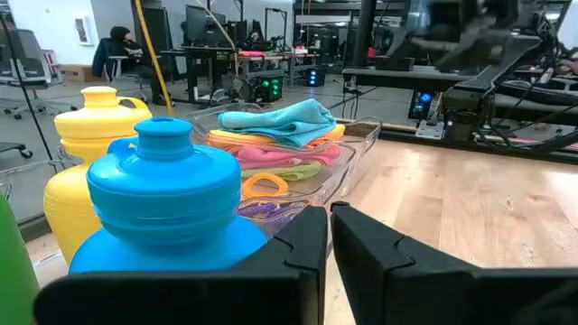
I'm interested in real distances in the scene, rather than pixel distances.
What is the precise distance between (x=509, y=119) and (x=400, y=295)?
871 mm

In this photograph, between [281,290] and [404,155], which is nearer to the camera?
[281,290]

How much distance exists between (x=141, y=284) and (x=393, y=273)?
0.042 m

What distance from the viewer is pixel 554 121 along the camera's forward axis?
697mm

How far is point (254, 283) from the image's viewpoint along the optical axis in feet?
0.111

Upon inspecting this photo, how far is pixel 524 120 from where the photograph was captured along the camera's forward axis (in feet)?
2.351

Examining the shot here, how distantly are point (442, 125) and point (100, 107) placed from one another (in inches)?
24.23

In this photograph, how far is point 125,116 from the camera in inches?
7.68

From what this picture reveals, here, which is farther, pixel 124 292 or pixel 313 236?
pixel 313 236

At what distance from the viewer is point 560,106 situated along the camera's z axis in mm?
685

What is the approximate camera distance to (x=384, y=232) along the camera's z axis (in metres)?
0.075

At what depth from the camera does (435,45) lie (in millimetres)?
446

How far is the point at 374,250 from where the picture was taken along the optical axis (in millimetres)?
65

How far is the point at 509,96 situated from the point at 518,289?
2.954ft

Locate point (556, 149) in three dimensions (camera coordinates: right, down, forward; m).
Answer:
(0.499, -0.032, 0.544)

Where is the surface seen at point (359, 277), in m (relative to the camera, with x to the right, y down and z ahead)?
(0.017, 0.028, 0.072)

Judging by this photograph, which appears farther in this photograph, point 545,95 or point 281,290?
point 545,95

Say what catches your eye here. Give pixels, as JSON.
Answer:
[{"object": "blue bottle", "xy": [163, 184]}]
